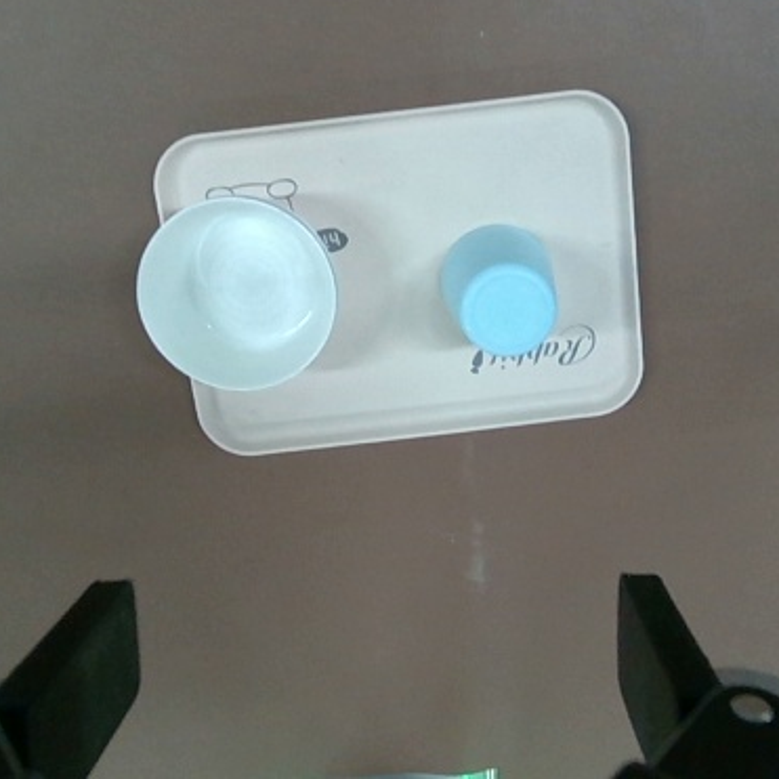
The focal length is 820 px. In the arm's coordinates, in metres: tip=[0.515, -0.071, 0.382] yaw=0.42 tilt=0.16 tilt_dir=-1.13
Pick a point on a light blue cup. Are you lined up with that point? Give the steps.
Light blue cup: pixel (498, 286)
Going straight down, the gripper lands at: (414, 238)
Error right in the picture: about 0.049 m
Error up in the picture: about -0.013 m
Picture right, in the arm's axes = (cos(yaw), sin(yaw)) = (cos(0.42), sin(0.42)) = (0.913, 0.408)
Picture up, in the arm's axes = (-sin(yaw), cos(yaw)) = (-0.408, 0.913)
Move = error right * picture right + error up * picture up = 0.049 * (0.913, 0.408) + (-0.013) * (-0.408, 0.913) = (0.050, 0.008) m
Goal = tip + move = (0.515, -0.071) + (0.050, 0.008) = (0.565, -0.063) m
Distance to move = sqrt(0.050^2 + 0.008^2) = 0.051 m
Lined up (within 0.02 m)? 0.051 >= 0.02, so no
